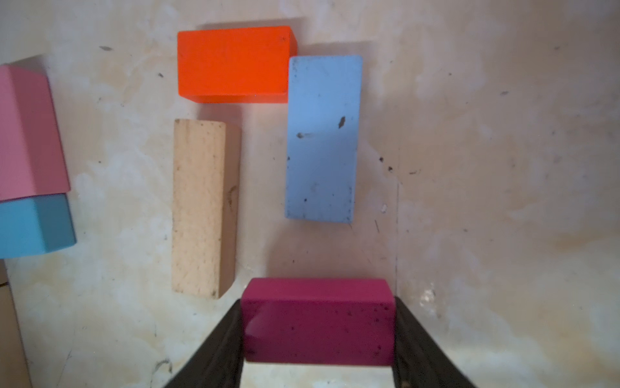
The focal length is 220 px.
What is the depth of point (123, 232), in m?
0.121
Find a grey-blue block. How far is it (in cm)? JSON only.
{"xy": [322, 137], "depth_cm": 8.7}
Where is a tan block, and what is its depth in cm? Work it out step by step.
Pixel: (201, 208)
Endpoints: (203, 297), (207, 120)
Size in the image = √((207 - 203)² + (297 - 120)²) = 177 px
Real size ≈ 7.5 cm
Distance = focal length · real size / size in the image = 220 · 7.5 / 177 = 9.3 cm
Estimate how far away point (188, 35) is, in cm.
9.3
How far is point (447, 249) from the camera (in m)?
0.097
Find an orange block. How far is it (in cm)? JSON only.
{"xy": [233, 63], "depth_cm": 9.2}
